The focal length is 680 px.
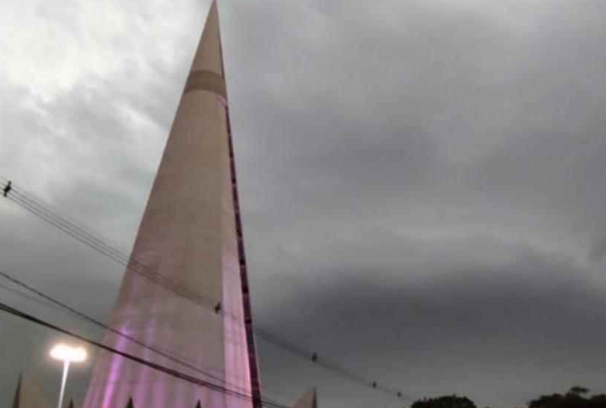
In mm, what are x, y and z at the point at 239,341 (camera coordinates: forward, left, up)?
(58942, 5598, -12170)

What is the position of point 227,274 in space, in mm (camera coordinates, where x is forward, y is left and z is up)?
(59536, 6669, -6316)

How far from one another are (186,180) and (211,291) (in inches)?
438

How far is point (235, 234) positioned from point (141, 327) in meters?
14.3

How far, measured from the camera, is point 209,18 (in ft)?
248

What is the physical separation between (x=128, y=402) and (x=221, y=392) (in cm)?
704

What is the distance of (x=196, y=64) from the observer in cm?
7205

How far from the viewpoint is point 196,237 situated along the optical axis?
192 feet

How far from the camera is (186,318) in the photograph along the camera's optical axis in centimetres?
5452

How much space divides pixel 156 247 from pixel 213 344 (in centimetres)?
1022

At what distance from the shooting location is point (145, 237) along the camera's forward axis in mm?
59836

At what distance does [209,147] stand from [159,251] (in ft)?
40.1

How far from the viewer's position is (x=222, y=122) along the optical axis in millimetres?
68357

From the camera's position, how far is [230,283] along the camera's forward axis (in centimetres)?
5975

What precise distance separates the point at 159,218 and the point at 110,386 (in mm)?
15053

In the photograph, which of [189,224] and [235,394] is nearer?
[235,394]

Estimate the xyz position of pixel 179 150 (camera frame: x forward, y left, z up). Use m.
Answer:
(64.28, 11.66, 4.93)

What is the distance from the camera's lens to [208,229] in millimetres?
59511

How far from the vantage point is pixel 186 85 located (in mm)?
70688
